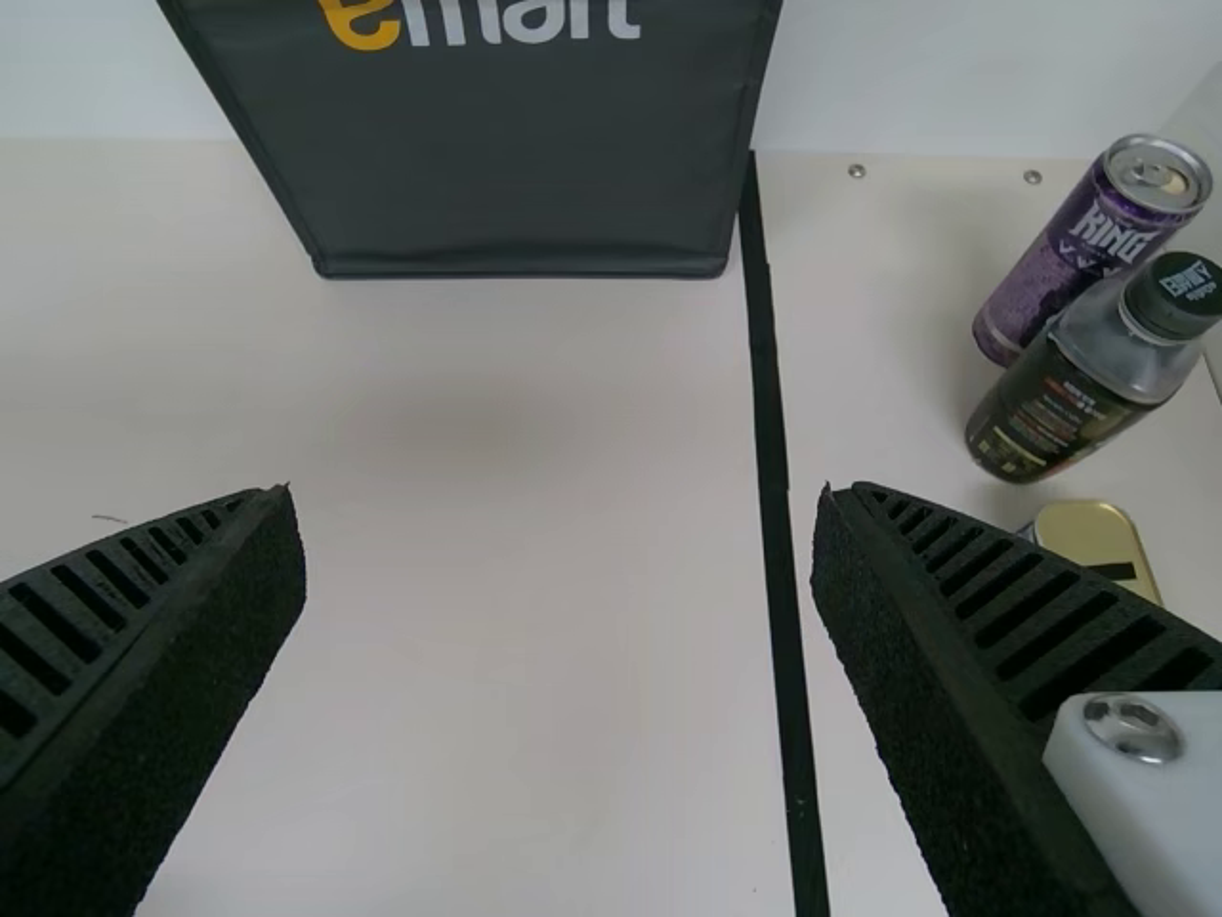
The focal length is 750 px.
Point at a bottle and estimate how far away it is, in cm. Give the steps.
Position in the image: (1114, 358)
Edges: (1058, 317), (1143, 416)
Span in the image = √((1143 - 1058)² + (416 - 317)²) = 130 px
Actual span ≈ 6.4 cm
Depth = focal length × actual span / span in the image = 750 × 6.4 / 130 = 36.9 cm
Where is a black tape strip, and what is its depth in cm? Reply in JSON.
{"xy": [766, 373], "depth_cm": 50.5}
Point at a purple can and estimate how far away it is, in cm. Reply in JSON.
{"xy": [1148, 186], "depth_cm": 38.2}
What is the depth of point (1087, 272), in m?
0.419
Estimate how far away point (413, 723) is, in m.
0.407
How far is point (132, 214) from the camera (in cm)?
55.6
